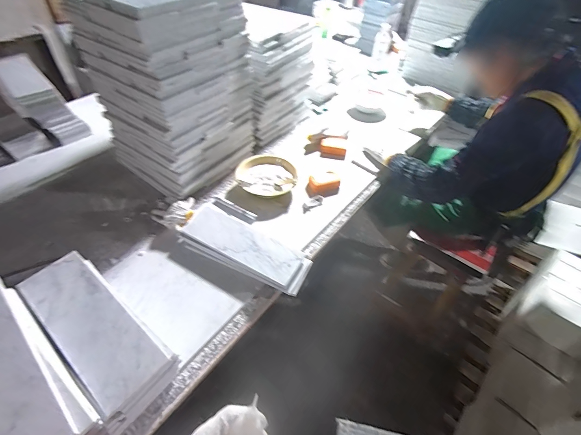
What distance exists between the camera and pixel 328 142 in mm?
1109

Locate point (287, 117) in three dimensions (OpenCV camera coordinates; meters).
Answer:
(-0.012, -0.389, 1.198)

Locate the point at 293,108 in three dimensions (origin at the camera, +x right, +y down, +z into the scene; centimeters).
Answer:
(1.2, -43.1, 121.8)

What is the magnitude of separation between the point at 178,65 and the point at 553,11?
0.892 metres

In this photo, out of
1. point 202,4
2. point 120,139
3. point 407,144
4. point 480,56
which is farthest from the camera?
point 407,144

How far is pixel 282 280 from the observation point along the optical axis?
0.700 m

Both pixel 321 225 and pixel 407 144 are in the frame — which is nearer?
pixel 321 225

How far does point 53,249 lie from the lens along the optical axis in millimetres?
815

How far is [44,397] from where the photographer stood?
392 millimetres

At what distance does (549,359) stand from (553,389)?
0.215 metres

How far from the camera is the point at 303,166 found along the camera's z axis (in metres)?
1.032

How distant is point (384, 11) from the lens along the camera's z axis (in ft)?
5.973

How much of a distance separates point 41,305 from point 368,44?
83.41 inches

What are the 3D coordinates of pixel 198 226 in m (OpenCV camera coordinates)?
(-0.239, 0.023, 0.805)

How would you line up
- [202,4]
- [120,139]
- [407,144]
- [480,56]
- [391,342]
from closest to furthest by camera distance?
1. [202,4]
2. [480,56]
3. [120,139]
4. [407,144]
5. [391,342]

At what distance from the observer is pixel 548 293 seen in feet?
4.001

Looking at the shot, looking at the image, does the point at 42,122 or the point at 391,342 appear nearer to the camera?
the point at 42,122

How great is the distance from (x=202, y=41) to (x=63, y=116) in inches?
24.62

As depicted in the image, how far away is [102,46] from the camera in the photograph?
0.755m

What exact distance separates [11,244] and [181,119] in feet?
1.854

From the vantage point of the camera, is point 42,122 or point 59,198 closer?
point 59,198

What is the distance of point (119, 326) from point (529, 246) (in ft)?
7.151

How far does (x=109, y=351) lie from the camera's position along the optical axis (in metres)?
0.487
